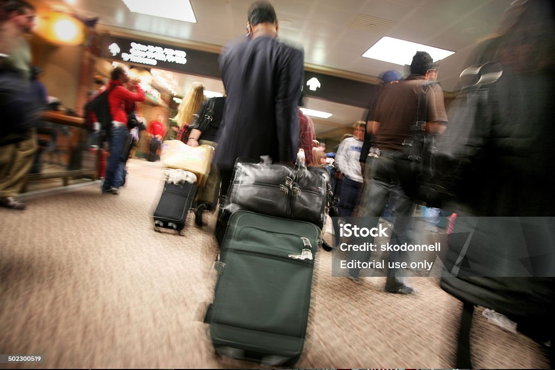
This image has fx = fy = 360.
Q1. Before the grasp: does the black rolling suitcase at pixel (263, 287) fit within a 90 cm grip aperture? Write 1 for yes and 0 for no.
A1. 1

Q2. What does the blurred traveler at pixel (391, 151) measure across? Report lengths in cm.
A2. I'd put it at 56.5 cm.

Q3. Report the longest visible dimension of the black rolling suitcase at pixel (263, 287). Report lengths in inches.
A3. Estimated 23.8 in.

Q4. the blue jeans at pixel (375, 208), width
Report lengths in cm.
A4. The blue jeans at pixel (375, 208): about 40.6 cm.

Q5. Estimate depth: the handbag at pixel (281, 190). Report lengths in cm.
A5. 164.2 cm, roughly.

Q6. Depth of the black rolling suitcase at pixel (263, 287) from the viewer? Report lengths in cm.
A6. That's 151.4 cm.

